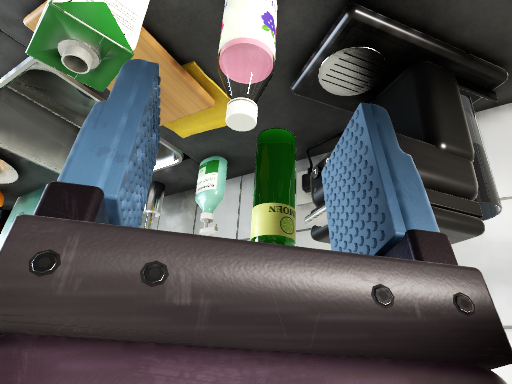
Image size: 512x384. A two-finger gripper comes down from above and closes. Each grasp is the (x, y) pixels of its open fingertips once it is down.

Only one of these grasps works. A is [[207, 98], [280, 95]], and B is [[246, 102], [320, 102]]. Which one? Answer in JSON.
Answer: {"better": "A", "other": "finger_hits_object"}

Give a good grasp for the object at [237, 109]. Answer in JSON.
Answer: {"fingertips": [[218, 96], [268, 101]]}

